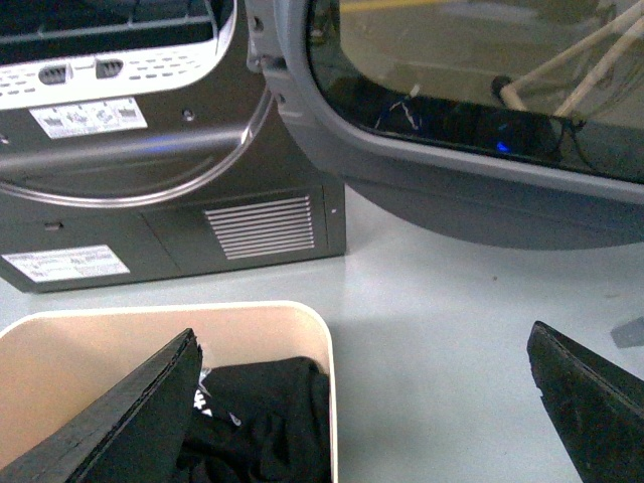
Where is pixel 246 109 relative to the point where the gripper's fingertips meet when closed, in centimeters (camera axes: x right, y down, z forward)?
(-9.9, -18.6, 37.7)

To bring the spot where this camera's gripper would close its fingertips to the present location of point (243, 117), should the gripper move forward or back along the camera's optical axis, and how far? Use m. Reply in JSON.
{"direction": "forward", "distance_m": 0.385}

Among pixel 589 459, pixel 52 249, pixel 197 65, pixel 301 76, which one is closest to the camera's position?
pixel 589 459

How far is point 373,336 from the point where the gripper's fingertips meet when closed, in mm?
565

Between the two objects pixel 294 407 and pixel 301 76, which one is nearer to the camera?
pixel 301 76

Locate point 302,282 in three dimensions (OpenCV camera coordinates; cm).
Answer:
(-3.5, 6.4, 71.2)

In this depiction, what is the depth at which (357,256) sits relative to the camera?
2.412ft

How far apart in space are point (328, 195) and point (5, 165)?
42.2 cm

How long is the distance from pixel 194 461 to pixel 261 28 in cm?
46.3

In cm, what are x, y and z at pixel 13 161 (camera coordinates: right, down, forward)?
(-38.7, -10.6, 49.8)

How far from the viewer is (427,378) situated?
600mm

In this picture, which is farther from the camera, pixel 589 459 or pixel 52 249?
pixel 52 249

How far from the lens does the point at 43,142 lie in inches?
18.94

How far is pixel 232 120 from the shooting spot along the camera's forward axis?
0.489 metres

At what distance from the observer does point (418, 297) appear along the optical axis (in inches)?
26.83

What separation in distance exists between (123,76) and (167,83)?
5.9 cm

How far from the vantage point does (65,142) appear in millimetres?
484

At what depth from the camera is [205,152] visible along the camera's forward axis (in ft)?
1.686

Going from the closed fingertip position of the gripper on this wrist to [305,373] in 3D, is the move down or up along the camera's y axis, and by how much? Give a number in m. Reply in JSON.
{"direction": "down", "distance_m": 0.134}

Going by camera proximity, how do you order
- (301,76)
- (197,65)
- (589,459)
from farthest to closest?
1. (197,65)
2. (301,76)
3. (589,459)

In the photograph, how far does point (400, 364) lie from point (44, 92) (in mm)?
588

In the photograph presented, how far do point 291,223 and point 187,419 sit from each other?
22.06 inches

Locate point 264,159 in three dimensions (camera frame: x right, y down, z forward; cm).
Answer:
(-7.6, -11.4, 52.6)

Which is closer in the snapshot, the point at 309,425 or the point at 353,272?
the point at 309,425

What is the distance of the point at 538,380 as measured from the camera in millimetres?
95

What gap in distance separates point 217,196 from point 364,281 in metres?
0.291

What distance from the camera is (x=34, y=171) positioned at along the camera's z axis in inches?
20.03
